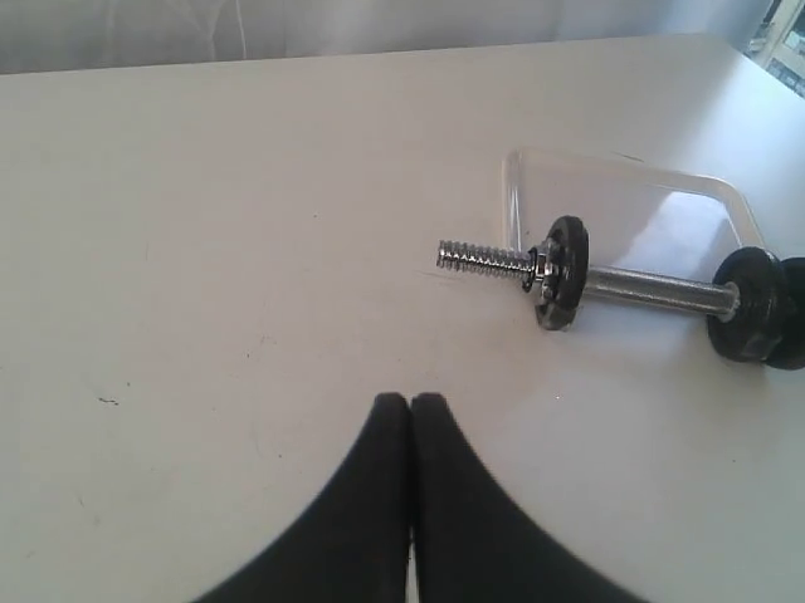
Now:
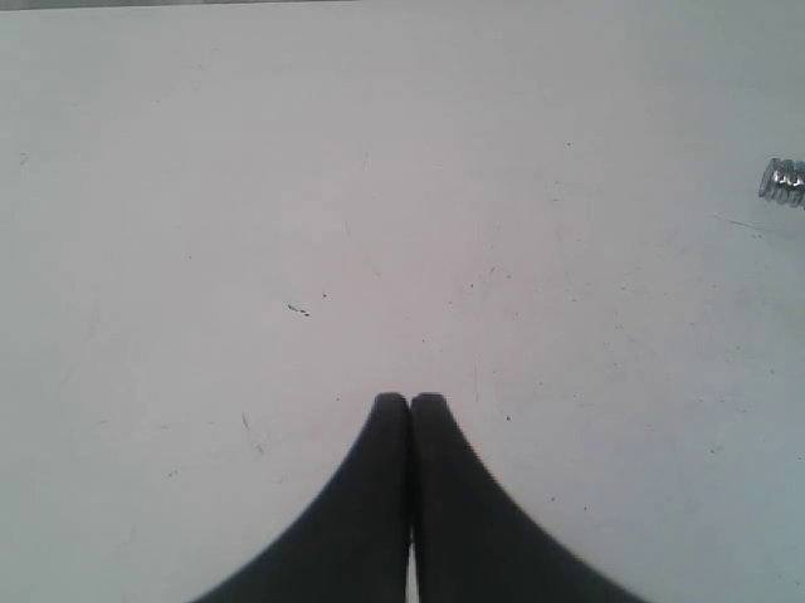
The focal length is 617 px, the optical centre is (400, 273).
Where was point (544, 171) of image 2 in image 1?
[297, 243]
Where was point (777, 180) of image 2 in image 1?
[444, 254]
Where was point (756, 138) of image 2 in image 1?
[447, 199]
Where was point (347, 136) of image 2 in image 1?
[127, 222]
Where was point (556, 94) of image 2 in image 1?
[304, 166]
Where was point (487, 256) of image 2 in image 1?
[257, 328]
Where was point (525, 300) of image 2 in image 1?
[286, 362]
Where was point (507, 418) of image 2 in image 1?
[277, 458]
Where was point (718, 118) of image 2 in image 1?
[423, 182]
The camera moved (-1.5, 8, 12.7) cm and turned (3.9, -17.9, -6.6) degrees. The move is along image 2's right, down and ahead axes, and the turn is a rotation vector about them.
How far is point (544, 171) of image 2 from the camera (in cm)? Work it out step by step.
In image 1: (297, 243)
Lens distortion: small
Without the rotation = (297, 243) rotated by (-3.9, 17.9, 6.6) degrees = (493, 285)
Parallax in y = 285 - 171 = 114 px
Pixels from centre = 285 - 273 = 12 px
Depth = (focal length * move down - pixels from centre * move ahead) / parallax = (617 * 8 - 12 * 12.7) / 114 = (4936 - 152.4) / 114 = 4783.6 / 114 = 42.0 cm
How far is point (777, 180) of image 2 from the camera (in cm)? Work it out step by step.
In image 1: (444, 254)
Lens distortion: small
Without the rotation = (444, 254) rotated by (-3.9, 17.9, 6.6) degrees = (648, 314)
Parallax in y = 314 - 180 = 134 px
Pixels from centre = 314 - 273 = 41 px
Depth = (focal length * move down - pixels from centre * move ahead) / parallax = (617 * 8 - 41 * 12.7) / 134 = (4936 - 520.7) / 134 = 4415.3 / 134 = 33.0 cm
